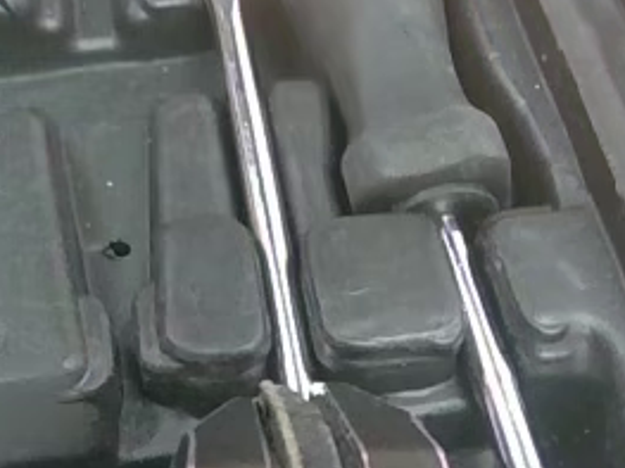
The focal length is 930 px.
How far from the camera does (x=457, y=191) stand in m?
0.118

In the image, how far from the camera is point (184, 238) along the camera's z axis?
11.5cm

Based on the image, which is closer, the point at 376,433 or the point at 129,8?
the point at 376,433

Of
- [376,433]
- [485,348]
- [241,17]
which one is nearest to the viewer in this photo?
[376,433]

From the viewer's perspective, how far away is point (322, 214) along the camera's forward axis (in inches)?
4.83

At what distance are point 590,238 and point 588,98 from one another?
0.74 inches

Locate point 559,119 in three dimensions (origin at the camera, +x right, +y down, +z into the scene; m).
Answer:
(0.032, -0.015, 0.126)

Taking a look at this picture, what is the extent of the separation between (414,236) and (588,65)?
34 millimetres

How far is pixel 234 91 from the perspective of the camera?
13.3cm

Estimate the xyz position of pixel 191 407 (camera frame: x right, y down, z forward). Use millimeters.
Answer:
(-15, 21, 111)

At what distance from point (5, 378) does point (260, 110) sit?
51 mm

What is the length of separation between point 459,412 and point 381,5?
59mm

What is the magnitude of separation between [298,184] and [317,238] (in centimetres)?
1.4

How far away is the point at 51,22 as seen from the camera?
14.9 cm

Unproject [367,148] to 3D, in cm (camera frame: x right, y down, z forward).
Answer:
(0.7, -1.1, 12.2)

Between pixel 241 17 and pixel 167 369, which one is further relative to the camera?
pixel 241 17

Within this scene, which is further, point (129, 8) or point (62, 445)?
point (129, 8)

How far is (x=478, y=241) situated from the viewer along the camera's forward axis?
0.117 m

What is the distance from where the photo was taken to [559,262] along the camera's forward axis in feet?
0.368

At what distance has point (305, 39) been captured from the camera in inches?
5.56

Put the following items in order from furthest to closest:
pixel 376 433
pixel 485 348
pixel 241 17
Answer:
pixel 241 17 > pixel 485 348 > pixel 376 433

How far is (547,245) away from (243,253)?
0.036 m

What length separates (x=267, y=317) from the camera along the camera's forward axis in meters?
0.110
